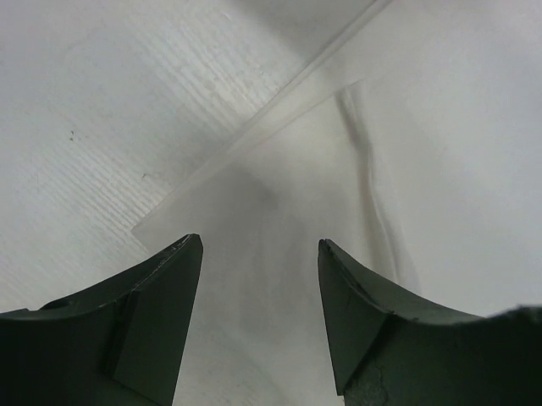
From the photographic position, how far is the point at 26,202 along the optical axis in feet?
0.534

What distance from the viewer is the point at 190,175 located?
0.170m

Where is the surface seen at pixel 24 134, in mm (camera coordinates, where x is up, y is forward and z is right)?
(35, 157, -117)

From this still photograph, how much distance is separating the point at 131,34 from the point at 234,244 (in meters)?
0.114

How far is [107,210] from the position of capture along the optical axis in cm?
16.8

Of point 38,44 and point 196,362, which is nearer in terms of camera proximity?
point 38,44

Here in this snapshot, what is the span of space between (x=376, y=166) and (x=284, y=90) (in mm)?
64

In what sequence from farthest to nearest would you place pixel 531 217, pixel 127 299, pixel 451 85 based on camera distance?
pixel 531 217 > pixel 451 85 > pixel 127 299

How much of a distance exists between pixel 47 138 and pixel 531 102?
0.257 meters

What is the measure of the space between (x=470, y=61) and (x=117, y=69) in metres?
0.182

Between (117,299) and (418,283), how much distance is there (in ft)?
0.576

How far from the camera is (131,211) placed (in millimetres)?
170

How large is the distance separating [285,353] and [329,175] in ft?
0.352

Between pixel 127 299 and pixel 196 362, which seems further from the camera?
pixel 196 362

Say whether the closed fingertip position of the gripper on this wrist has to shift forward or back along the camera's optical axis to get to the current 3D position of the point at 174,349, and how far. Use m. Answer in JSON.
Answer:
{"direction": "back", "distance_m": 0.038}

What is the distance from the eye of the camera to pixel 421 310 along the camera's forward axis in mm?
71

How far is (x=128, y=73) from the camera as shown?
0.158m

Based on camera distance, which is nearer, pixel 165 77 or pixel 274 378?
pixel 165 77

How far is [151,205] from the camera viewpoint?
170 mm

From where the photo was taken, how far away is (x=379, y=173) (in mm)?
182

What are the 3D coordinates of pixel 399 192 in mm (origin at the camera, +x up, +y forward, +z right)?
(8, 186, 73)

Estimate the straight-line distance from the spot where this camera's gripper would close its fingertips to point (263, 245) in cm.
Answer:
3.3

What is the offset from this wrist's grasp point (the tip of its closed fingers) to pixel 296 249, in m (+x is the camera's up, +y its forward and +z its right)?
(-0.007, 0.035, 0.020)

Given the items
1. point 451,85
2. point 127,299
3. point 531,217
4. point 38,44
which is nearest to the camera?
point 127,299

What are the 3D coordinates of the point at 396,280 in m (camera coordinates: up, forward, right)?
(-0.043, 0.196, 0.075)

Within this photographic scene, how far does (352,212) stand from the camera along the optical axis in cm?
18.4

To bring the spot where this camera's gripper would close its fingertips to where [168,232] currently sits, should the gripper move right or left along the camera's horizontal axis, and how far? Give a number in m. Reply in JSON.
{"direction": "left", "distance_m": 0.048}
